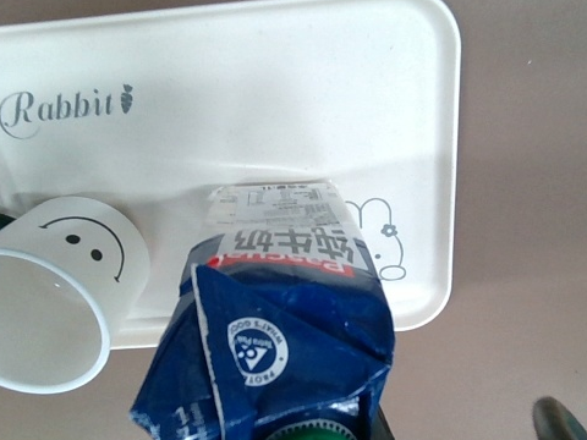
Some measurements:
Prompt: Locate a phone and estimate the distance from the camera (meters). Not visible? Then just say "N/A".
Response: N/A

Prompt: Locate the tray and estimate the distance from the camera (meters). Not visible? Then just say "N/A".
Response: (232,84), 0.28 m

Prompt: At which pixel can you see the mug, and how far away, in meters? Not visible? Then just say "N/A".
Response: (37,304), 0.30 m

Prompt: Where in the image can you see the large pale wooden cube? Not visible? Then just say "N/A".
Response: N/A

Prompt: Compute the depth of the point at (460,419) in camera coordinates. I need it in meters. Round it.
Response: It's about 0.38 m away.

